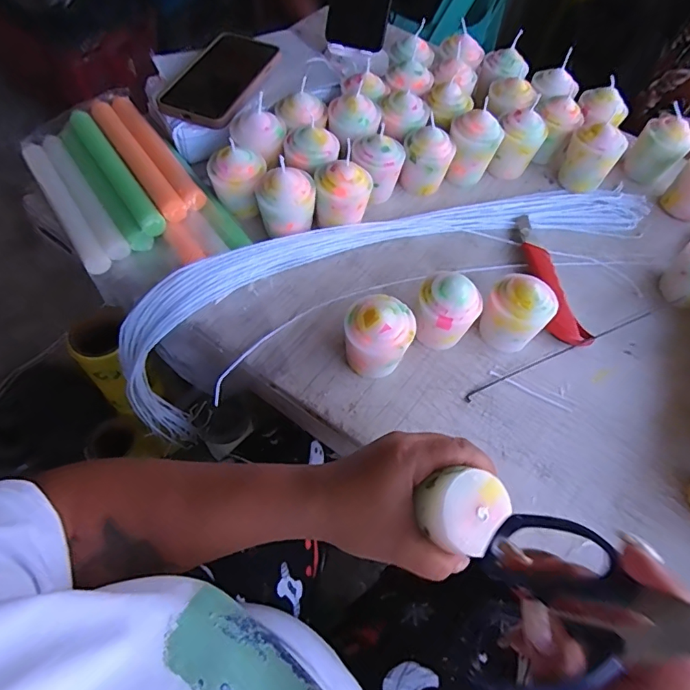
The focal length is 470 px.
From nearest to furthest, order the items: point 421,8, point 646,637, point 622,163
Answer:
point 646,637 < point 622,163 < point 421,8

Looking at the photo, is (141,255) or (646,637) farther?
(141,255)

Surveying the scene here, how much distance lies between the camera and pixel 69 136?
1.684ft

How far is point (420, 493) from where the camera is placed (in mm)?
289

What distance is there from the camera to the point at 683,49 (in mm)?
1079

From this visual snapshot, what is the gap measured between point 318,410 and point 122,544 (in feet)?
0.574

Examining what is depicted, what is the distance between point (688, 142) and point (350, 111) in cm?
40.0

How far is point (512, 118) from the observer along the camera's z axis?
1.743 ft

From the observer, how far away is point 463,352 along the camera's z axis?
1.450ft

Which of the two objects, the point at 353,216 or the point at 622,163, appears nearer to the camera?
the point at 353,216

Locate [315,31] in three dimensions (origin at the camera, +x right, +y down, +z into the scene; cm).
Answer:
(-4.5, -47.3, 70.9)

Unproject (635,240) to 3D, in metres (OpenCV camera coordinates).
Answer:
(0.336, -0.121, 0.542)

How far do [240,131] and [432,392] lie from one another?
330 millimetres

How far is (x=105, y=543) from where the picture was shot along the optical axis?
0.966ft

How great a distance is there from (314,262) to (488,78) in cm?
35.8

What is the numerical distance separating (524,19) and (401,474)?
2238 mm

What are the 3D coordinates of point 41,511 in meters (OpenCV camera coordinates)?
(-0.186, 0.102, 0.288)

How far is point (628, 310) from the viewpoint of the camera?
48.7 centimetres

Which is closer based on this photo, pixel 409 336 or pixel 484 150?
pixel 409 336

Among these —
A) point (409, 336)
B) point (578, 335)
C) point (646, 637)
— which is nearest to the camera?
point (646, 637)

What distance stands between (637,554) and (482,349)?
0.908ft

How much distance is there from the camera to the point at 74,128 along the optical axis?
510mm

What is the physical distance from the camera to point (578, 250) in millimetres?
526
